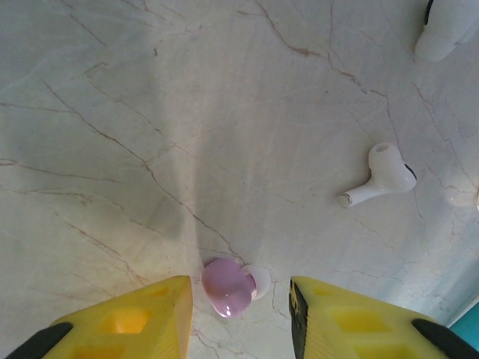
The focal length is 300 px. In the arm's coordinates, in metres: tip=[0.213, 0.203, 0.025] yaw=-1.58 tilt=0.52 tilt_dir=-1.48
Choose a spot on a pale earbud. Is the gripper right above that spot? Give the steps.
Pale earbud: pixel (391, 176)
Going straight down, the gripper lands at: (239, 289)
Gap right in the picture ≈ 0.070 m
Gap up in the picture ≈ 0.024 m
Picture right, in the arm's axes = (cos(yaw), sin(yaw)) = (cos(-1.58), sin(-1.58)) = (-0.009, -1.000)
Picture up, in the arm's axes = (-sin(yaw), cos(yaw)) = (1.000, -0.009)
Move = gap right * picture right + gap up * picture up = 0.070 * (-0.009, -1.000) + 0.024 * (1.000, -0.009) = (0.023, -0.070) m
Target = tip + move = (0.213, 0.203) + (0.023, -0.070) = (0.236, 0.133) m
Length of the move = sqrt(0.023^2 + (-0.070)^2) = 0.074 m
Lined up (within 0.02 m)? 0.074 >= 0.02, so no
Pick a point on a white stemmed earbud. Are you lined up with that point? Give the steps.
White stemmed earbud: pixel (451, 22)
Going straight down, the gripper lands at: (239, 289)
Gap right in the picture ≈ 0.081 m
Gap up in the picture ≈ 0.078 m
Picture right, in the arm's axes = (cos(yaw), sin(yaw)) = (cos(-1.58), sin(-1.58)) = (-0.009, -1.000)
Picture up, in the arm's axes = (-sin(yaw), cos(yaw)) = (1.000, -0.009)
Move = gap right * picture right + gap up * picture up = 0.081 * (-0.009, -1.000) + 0.078 * (1.000, -0.009) = (0.077, -0.082) m
Target = tip + move = (0.213, 0.203) + (0.077, -0.082) = (0.290, 0.121) m
Length of the move = sqrt(0.077^2 + (-0.082)^2) = 0.112 m
Lined up (within 0.02 m)? 0.112 >= 0.02, so no
